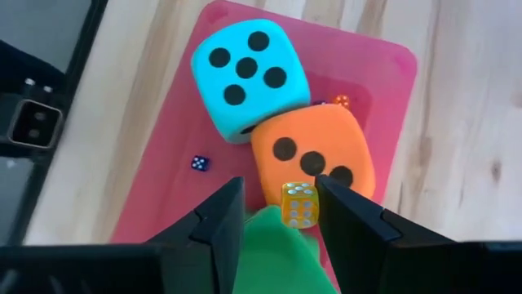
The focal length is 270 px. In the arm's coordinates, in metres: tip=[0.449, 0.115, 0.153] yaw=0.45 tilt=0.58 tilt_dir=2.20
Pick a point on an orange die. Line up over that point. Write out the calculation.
Orange die: pixel (314, 159)
Going straight down, the gripper lands at: (284, 191)
Error right in the picture: about 0.020 m
Error up in the picture: about 0.025 m
Picture right, in the arm's axes = (cos(yaw), sin(yaw)) = (cos(0.45), sin(0.45)) = (0.900, 0.435)
Picture up, in the arm's axes = (-sin(yaw), cos(yaw)) = (-0.435, 0.900)
Move = error right * picture right + error up * picture up = 0.020 * (0.900, 0.435) + 0.025 * (-0.435, 0.900) = (0.007, 0.031) m
New position = tip + move = (0.449, 0.115) + (0.007, 0.031) = (0.456, 0.146) m
Distance to move = sqrt(0.007^2 + 0.031^2) = 0.032 m
Lined up before moving (within 0.02 m)? 0.032 >= 0.02, so no
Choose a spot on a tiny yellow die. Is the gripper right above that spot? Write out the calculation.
Tiny yellow die: pixel (300, 203)
Going straight down, the gripper lands at: (284, 191)
Error right in the picture: about 0.007 m
Error up in the picture: about -0.004 m
Picture right, in the arm's axes = (cos(yaw), sin(yaw)) = (cos(0.45), sin(0.45)) = (0.900, 0.435)
Picture up, in the arm's axes = (-sin(yaw), cos(yaw)) = (-0.435, 0.900)
Move = error right * picture right + error up * picture up = 0.007 * (0.900, 0.435) + (-0.004) * (-0.435, 0.900) = (0.008, -0.001) m
New position = tip + move = (0.449, 0.115) + (0.008, -0.001) = (0.457, 0.114) m
Distance to move = sqrt(0.008^2 + (-0.001)^2) = 0.008 m
Lined up (within 0.02 m)? 0.008 < 0.02, so yes
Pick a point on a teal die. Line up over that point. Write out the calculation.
Teal die: pixel (245, 77)
Going straight down, the gripper lands at: (284, 191)
Error right in the picture: about -0.029 m
Error up in the picture: about 0.087 m
Picture right, in the arm's axes = (cos(yaw), sin(yaw)) = (cos(0.45), sin(0.45)) = (0.900, 0.435)
Picture up, in the arm's axes = (-sin(yaw), cos(yaw)) = (-0.435, 0.900)
Move = error right * picture right + error up * picture up = -0.029 * (0.900, 0.435) + 0.087 * (-0.435, 0.900) = (-0.064, 0.066) m
New position = tip + move = (0.449, 0.115) + (-0.064, 0.066) = (0.385, 0.181) m
Distance to move = sqrt((-0.064)^2 + 0.066^2) = 0.092 m
Lined up before moving (within 0.02 m)? 0.092 >= 0.02, so no
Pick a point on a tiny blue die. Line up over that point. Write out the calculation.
Tiny blue die: pixel (197, 163)
Going straight down, the gripper lands at: (284, 191)
Error right in the picture: about -0.090 m
Error up in the picture: about 0.035 m
Picture right, in the arm's axes = (cos(yaw), sin(yaw)) = (cos(0.45), sin(0.45)) = (0.900, 0.435)
Picture up, in the arm's axes = (-sin(yaw), cos(yaw)) = (-0.435, 0.900)
Move = error right * picture right + error up * picture up = -0.090 * (0.900, 0.435) + 0.035 * (-0.435, 0.900) = (-0.096, -0.008) m
New position = tip + move = (0.449, 0.115) + (-0.096, -0.008) = (0.353, 0.107) m
Distance to move = sqrt((-0.096)^2 + (-0.008)^2) = 0.096 m
Lined up before moving (within 0.02 m)? 0.096 >= 0.02, so no
